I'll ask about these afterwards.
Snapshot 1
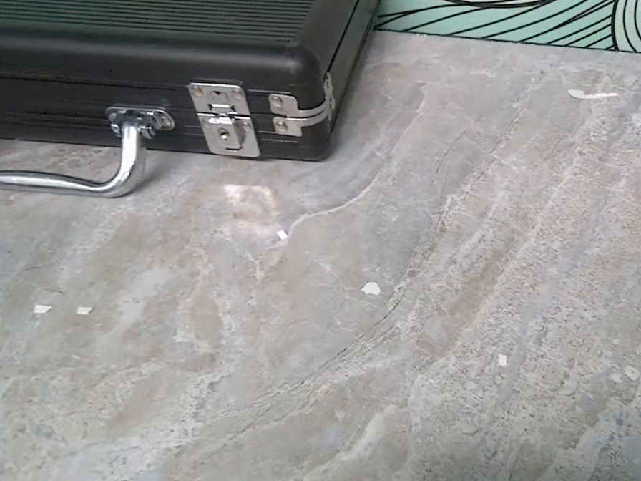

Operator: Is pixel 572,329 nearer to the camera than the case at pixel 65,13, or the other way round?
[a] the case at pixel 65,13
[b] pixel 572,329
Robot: [b]
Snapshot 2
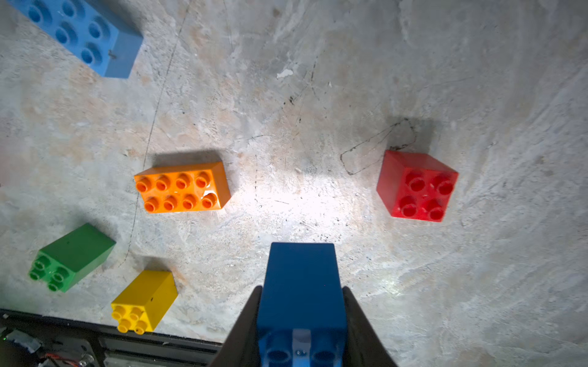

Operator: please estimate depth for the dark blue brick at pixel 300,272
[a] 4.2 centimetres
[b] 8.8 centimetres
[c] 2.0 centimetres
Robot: [b]
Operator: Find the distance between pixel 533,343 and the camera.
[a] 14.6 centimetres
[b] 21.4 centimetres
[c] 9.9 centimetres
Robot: [b]
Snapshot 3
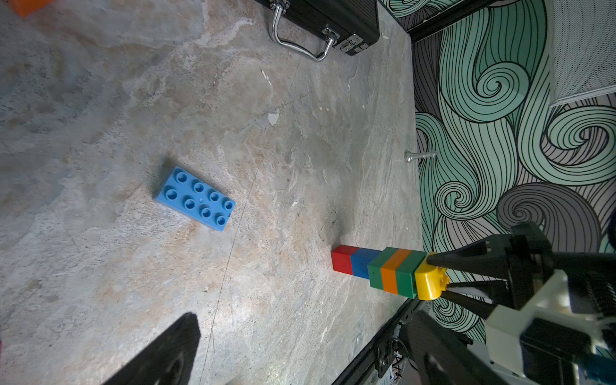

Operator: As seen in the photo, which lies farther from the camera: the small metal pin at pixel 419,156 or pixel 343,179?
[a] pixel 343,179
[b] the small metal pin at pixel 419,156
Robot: [b]
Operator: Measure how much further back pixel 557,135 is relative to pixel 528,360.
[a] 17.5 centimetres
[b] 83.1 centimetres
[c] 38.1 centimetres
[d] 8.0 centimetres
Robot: [c]
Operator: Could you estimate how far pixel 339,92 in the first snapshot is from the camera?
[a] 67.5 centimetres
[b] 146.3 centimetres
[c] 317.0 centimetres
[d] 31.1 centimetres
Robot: [d]
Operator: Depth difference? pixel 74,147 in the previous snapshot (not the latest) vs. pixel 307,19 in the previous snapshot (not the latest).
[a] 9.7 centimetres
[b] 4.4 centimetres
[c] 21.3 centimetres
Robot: [b]
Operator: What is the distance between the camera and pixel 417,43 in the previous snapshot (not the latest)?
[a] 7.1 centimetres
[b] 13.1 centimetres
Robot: [b]
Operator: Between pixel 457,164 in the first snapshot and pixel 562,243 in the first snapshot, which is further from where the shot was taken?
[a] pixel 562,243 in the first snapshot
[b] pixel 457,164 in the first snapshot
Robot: [b]
